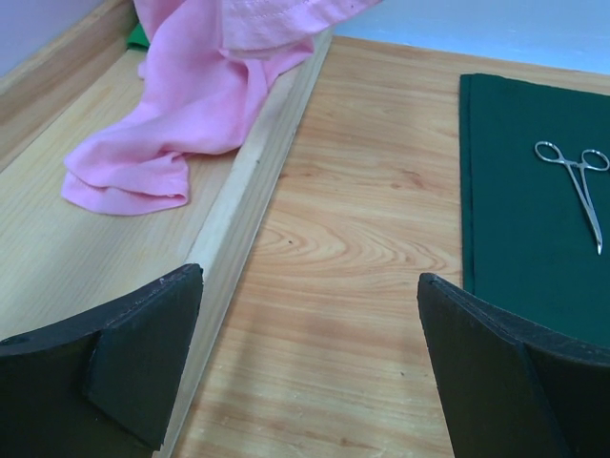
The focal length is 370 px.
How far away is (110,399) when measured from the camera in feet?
0.27

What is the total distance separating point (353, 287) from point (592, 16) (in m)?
0.43

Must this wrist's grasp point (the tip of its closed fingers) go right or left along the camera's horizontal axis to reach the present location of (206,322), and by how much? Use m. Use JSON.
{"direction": "left", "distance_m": 0.057}

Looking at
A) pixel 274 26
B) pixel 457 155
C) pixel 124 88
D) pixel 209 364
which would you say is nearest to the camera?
pixel 274 26

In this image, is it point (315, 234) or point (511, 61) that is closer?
point (315, 234)

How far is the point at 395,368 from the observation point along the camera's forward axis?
221mm

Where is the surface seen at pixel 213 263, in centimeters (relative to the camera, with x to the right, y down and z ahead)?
(-5.3, 1.7, 20.0)

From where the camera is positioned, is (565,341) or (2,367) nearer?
(2,367)

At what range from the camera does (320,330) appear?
0.766 ft

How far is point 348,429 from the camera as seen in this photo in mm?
200

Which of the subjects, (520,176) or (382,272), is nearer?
(382,272)

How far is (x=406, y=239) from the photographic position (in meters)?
0.28

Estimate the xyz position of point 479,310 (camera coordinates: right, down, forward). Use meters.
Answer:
(0.046, 0.021, 0.102)

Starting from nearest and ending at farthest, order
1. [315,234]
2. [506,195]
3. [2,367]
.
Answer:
[2,367] < [315,234] < [506,195]

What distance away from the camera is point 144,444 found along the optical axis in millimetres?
101

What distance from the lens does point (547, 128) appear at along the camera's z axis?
36.5cm

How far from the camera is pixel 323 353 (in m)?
0.23

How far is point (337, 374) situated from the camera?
0.22m

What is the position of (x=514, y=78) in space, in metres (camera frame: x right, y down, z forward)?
(0.235, -0.178, 0.426)

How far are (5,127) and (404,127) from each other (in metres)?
0.34

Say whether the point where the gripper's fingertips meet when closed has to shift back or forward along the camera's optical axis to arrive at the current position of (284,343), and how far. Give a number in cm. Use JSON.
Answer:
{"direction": "forward", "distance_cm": 7.8}

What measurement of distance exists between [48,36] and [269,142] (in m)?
0.25

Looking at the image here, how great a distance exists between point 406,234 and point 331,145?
0.374ft

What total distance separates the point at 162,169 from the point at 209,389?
167 millimetres

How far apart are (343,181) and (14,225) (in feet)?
0.82

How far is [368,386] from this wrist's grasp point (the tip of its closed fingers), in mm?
101

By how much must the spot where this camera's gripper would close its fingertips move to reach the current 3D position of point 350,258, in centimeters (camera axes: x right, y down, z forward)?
(2.9, 0.0, 11.9)
